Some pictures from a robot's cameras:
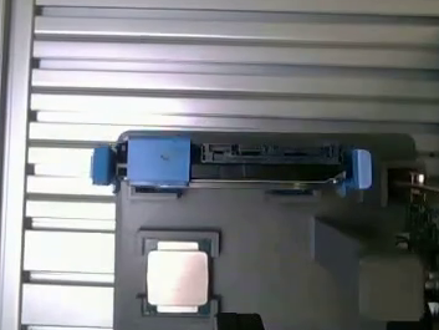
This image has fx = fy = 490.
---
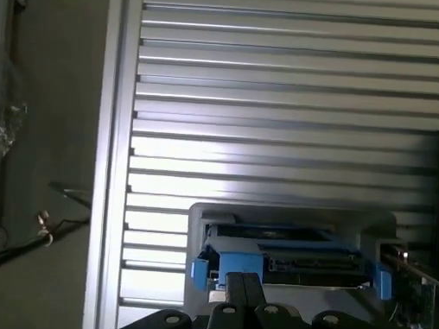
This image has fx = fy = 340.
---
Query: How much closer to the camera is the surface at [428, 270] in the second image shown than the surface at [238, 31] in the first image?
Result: 0.085 m.
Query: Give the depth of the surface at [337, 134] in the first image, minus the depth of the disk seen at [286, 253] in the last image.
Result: 0.142 m.
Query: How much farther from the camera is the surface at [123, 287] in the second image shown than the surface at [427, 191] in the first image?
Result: 0.070 m.
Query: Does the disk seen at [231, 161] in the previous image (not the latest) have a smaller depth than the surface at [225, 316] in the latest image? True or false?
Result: False.
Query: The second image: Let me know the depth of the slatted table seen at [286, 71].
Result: About 0.359 m.
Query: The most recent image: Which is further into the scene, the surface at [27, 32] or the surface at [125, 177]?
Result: The surface at [27, 32].
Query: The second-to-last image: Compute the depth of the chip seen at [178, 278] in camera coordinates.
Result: About 0.336 m.
